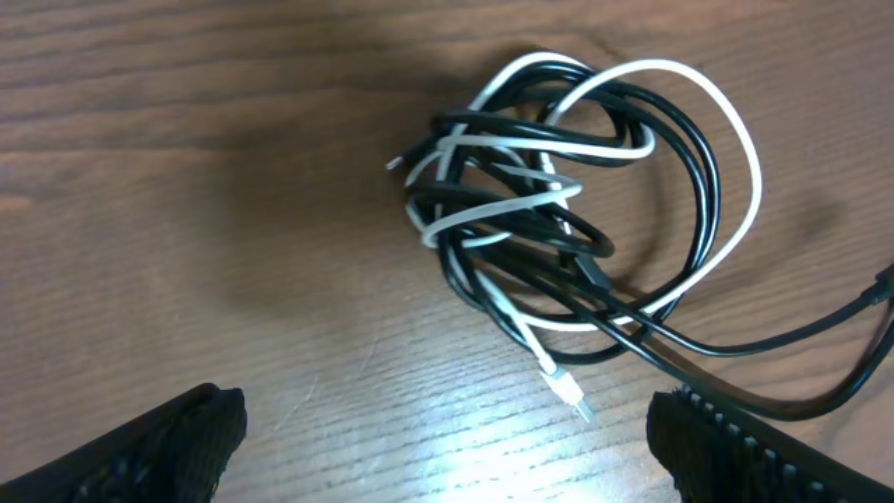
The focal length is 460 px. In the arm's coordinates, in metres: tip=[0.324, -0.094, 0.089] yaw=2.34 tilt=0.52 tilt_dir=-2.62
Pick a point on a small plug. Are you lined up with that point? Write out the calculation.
Small plug: pixel (560, 379)
Where the gripper would land: (416, 344)
Offset right in the picture ≈ 0.050 m
Offset up in the picture ≈ -0.009 m
Picture right, in the arm's axes = (cos(yaw), sin(yaw)) = (cos(2.34), sin(2.34)) = (-0.696, 0.718)
Picture up, in the arm's axes = (-sin(yaw), cos(yaw)) = (-0.718, -0.696)
Move = offset right * picture right + offset up * picture up = 0.050 * (-0.696, 0.718) + (-0.009) * (-0.718, -0.696) = (-0.028, 0.042) m
Target = tip + move = (0.324, -0.094) + (-0.028, 0.042) = (0.296, -0.052) m
Length of the move = sqrt((-0.028)^2 + 0.042^2) = 0.050 m
Lined up (within 0.02 m)? 0.050 >= 0.02, so no
